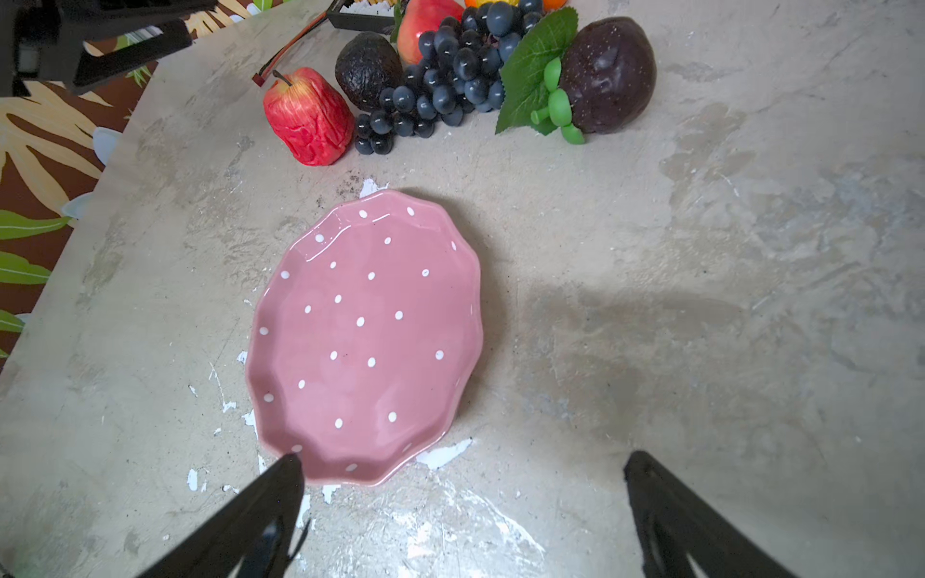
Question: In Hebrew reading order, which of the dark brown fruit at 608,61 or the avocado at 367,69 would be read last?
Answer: the avocado

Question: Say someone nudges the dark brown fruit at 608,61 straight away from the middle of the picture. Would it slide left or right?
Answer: right

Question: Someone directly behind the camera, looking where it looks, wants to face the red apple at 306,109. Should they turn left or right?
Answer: left

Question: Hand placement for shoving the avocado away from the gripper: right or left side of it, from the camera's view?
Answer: right

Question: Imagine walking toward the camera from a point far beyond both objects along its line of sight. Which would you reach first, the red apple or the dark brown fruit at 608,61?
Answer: the red apple

